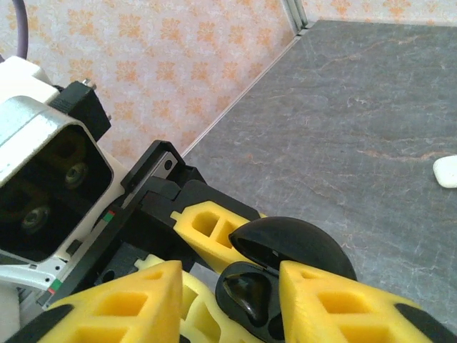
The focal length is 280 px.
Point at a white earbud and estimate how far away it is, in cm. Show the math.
Location: (446, 171)
Opposite edges: (444, 156), (444, 187)
Size in the image = 187 − 156 = 31 px
Actual size ≈ 4.4 cm
Depth = focal length × actual size / size in the image = 280 × 4.4 / 31 = 39.7 cm
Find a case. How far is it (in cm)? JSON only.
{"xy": [300, 246], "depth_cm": 8.7}
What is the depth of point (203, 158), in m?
0.68
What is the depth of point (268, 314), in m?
0.10
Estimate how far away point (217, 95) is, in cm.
79.9
